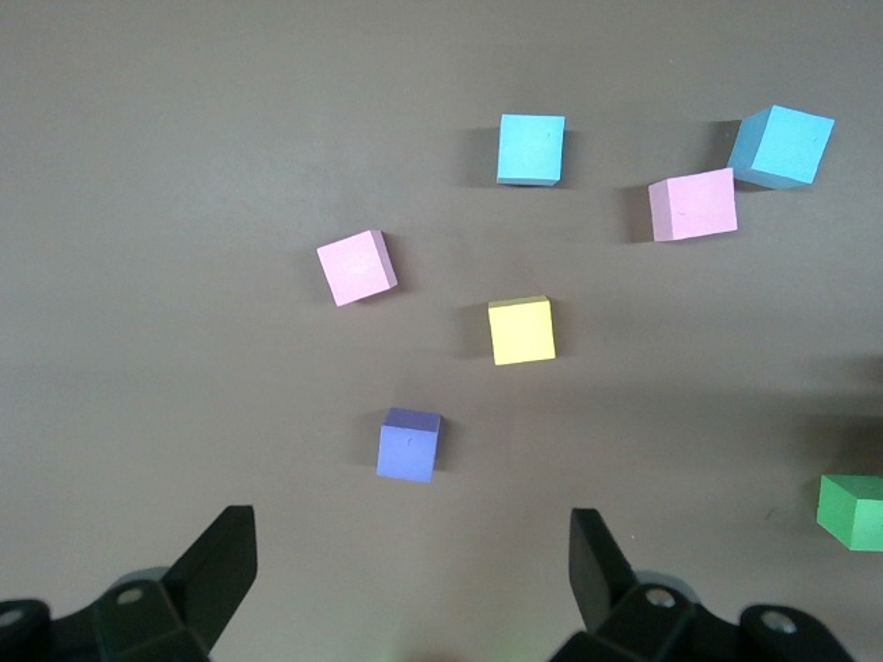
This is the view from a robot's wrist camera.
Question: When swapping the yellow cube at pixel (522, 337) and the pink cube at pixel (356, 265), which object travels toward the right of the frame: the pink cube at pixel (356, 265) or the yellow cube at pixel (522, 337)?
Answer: the pink cube

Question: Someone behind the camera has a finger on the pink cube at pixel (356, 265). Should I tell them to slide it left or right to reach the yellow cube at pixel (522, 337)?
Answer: right

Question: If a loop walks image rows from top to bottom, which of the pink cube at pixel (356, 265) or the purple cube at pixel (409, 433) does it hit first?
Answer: the pink cube

